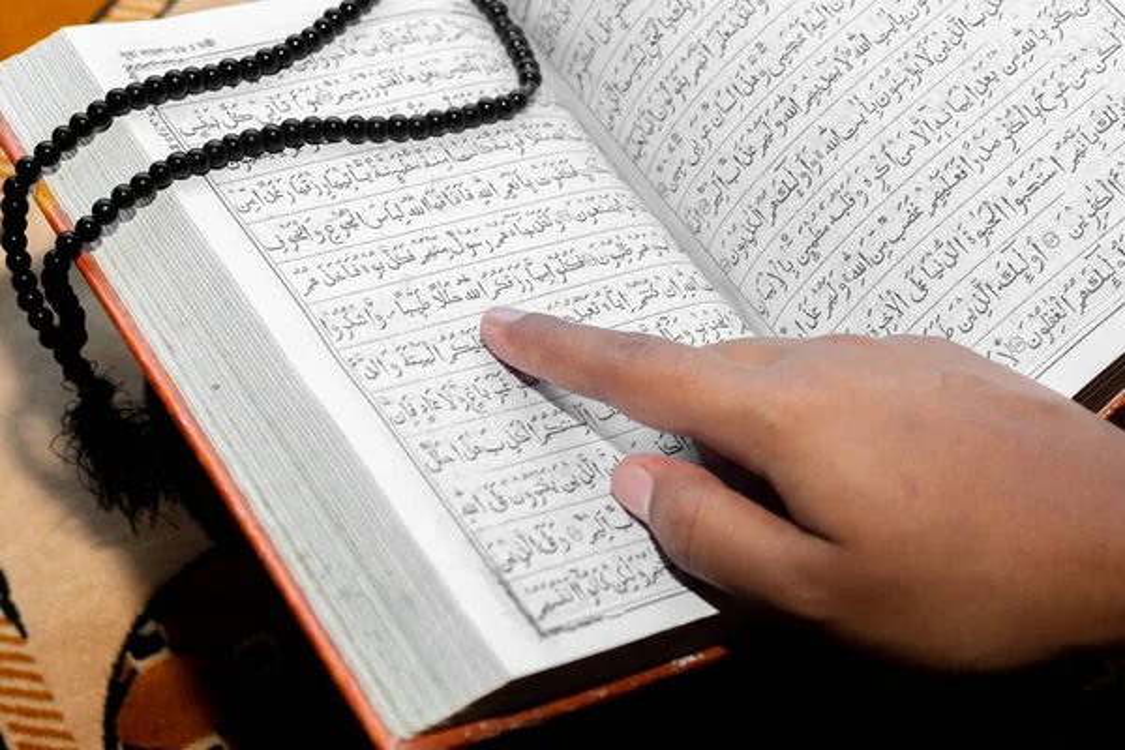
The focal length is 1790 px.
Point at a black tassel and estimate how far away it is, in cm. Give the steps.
Position in the image: (117, 452)
Edge pixels: (81, 389), (156, 520)
Span in pixels = sqrt((156 - 81)^2 + (520 - 389)^2) = 151 px
Physical span: about 4.2 cm
Distance = focal length * physical span / span in pixels = 1790 * 4.2 / 151 = 49.8 cm
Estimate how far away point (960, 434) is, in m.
0.387
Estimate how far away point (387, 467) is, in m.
0.395
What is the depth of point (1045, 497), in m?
0.386
